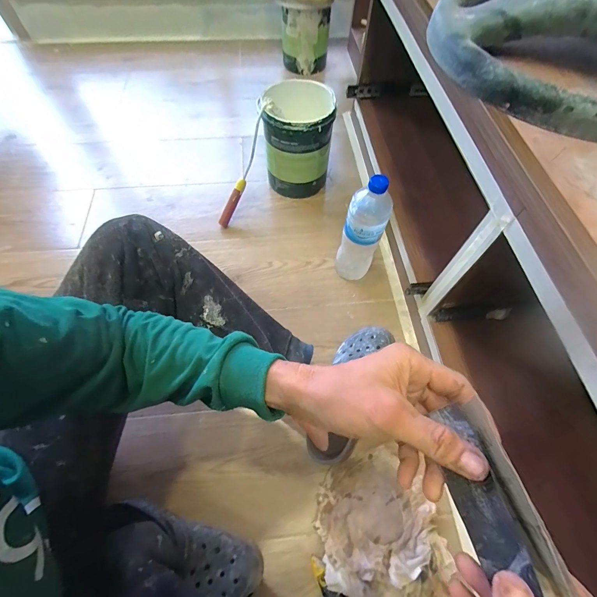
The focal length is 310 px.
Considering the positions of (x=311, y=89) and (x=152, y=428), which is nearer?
(x=152, y=428)

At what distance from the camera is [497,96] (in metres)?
0.36

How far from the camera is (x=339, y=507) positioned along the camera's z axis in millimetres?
500

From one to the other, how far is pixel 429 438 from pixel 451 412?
3.2 cm

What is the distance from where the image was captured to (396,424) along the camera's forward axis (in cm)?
19.7

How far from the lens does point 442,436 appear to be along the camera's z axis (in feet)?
0.64

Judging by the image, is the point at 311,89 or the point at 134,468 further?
the point at 311,89

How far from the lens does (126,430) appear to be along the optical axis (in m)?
0.56

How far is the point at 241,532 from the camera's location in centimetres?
49.1

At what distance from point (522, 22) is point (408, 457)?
533mm

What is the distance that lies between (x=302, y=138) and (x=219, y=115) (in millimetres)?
581

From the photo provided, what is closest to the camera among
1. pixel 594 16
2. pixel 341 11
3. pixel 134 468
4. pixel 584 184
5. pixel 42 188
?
pixel 584 184

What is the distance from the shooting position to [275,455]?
0.55 m

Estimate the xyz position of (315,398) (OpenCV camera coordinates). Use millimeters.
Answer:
(13, 72, 224)

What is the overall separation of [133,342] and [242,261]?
1.488 ft

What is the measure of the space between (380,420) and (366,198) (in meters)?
0.44

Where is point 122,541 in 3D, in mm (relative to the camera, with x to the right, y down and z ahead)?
(-225, 311, 396)

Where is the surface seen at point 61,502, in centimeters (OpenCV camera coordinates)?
(-25.6, 22.0, 33.5)

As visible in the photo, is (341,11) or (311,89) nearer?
(311,89)

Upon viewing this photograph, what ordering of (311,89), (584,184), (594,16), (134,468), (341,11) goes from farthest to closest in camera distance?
(341,11)
(311,89)
(134,468)
(594,16)
(584,184)

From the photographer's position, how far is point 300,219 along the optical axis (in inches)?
31.86

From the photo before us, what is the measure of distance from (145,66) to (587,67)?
1.28 m

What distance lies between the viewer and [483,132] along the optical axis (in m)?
0.38
